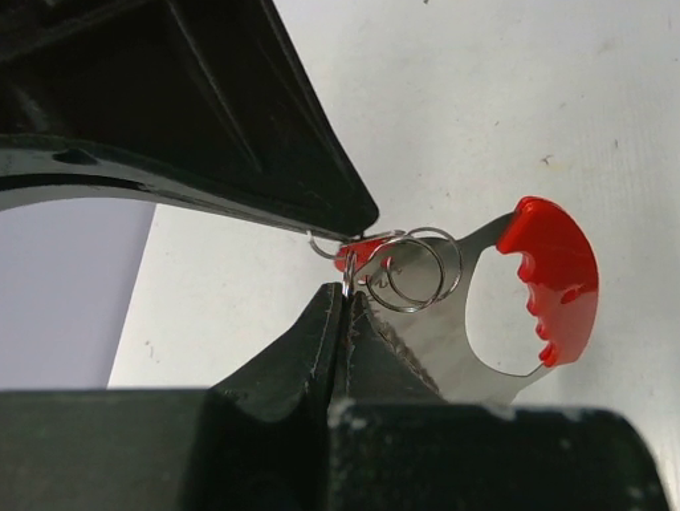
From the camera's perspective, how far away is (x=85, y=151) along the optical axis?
0.125m

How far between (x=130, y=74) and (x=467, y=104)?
0.380 metres

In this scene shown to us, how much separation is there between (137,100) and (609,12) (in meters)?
0.402

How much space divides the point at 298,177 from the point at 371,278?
0.038 meters

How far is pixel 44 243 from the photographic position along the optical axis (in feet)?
2.275

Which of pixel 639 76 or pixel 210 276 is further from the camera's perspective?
pixel 210 276

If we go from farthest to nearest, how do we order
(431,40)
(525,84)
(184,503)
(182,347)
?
(182,347), (431,40), (525,84), (184,503)

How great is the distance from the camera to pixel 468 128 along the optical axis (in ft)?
1.471

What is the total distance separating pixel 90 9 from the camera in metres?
0.121

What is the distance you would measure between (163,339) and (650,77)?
1.921 feet

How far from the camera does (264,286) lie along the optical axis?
56.4 centimetres

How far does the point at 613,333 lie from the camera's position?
0.317 m

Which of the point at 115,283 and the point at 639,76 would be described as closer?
the point at 639,76

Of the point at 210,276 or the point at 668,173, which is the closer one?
the point at 668,173

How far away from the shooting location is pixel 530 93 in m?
0.417

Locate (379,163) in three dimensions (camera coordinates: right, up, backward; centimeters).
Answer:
(3.9, 9.0, -50.7)

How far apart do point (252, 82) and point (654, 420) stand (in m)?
0.285

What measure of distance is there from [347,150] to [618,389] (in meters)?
0.346

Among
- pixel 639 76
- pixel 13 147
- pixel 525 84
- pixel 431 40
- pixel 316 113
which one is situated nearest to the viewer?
pixel 13 147

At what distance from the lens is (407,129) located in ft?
1.635

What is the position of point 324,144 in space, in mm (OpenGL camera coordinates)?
(-5, 33, -154)

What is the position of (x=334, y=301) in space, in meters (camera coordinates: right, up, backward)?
(-0.001, -0.012, -0.131)

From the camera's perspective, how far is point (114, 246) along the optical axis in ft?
2.515
